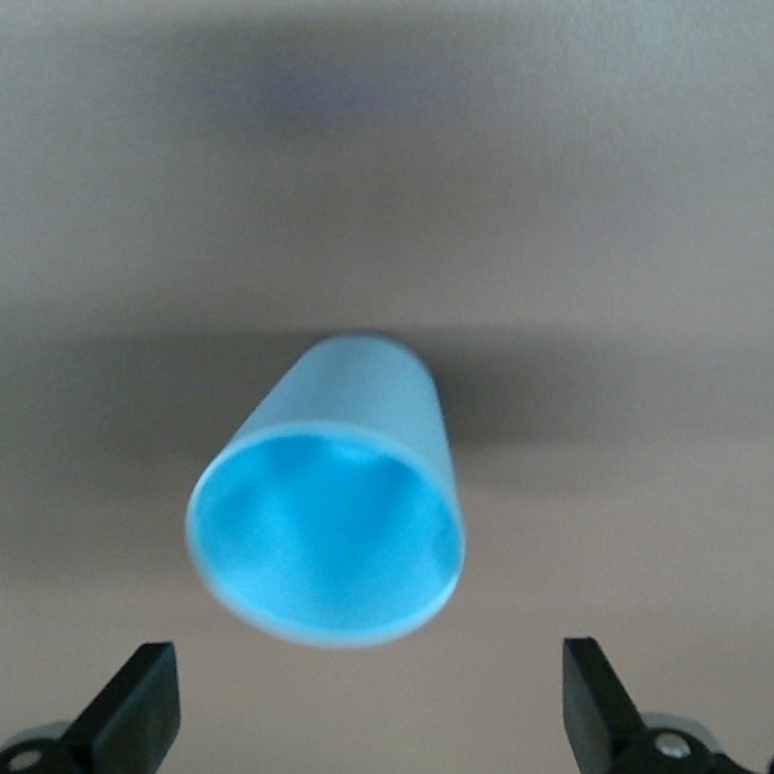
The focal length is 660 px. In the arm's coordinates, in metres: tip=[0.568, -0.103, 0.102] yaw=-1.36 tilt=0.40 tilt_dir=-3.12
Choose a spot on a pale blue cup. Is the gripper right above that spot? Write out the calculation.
Pale blue cup: at (327, 529)
Where the gripper would land: (406, 427)
Error right in the picture: about -0.024 m
Error up in the picture: about -0.014 m
Picture right, in the arm's axes = (cos(yaw), sin(yaw)) = (cos(-1.36), sin(-1.36)) = (0.209, -0.978)
Picture up, in the arm's axes = (-sin(yaw), cos(yaw)) = (0.978, 0.209)
Move = error right * picture right + error up * picture up = -0.024 * (0.209, -0.978) + (-0.014) * (0.978, 0.209) = (-0.019, 0.021) m
Target = tip + move = (0.568, -0.103) + (-0.019, 0.021) = (0.549, -0.082) m
Distance to move = sqrt((-0.019)^2 + 0.021^2) = 0.028 m
Lined up (within 0.02 m)? 0.028 >= 0.02, so no
